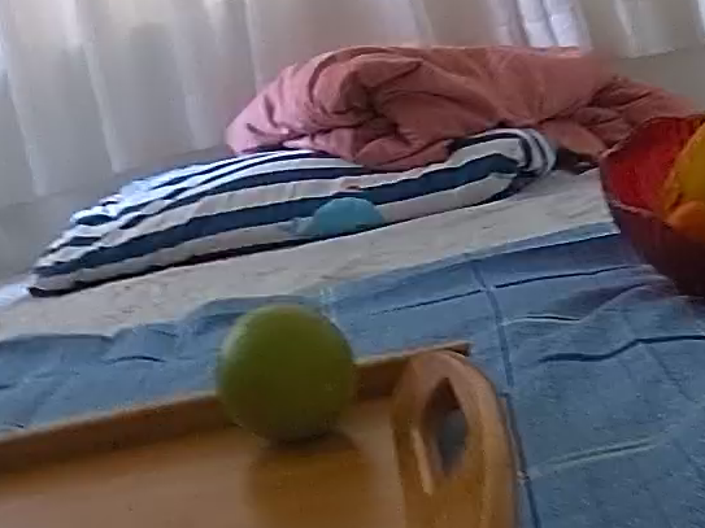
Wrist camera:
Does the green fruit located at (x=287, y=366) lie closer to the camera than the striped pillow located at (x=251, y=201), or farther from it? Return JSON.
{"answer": "closer"}
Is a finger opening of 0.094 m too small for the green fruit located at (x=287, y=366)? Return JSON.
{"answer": false}
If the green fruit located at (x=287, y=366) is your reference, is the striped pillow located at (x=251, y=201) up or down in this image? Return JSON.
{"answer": "up"}
